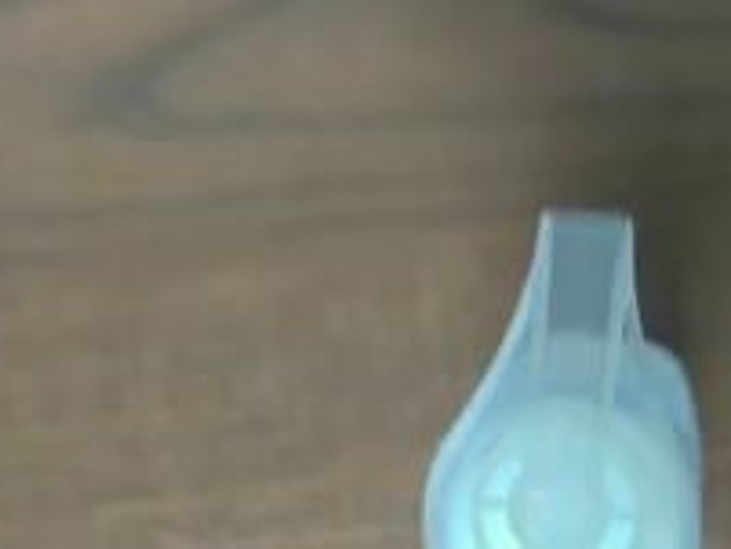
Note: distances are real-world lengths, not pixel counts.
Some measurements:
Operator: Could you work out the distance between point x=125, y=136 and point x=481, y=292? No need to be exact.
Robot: 115 millimeters
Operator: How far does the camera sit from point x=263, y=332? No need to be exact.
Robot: 336 millimeters
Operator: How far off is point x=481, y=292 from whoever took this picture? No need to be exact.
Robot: 327 millimeters
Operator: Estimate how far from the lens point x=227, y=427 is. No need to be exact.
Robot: 331 millimeters
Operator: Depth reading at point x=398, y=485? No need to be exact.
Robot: 318 millimeters
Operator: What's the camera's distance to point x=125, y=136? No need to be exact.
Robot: 360 millimeters
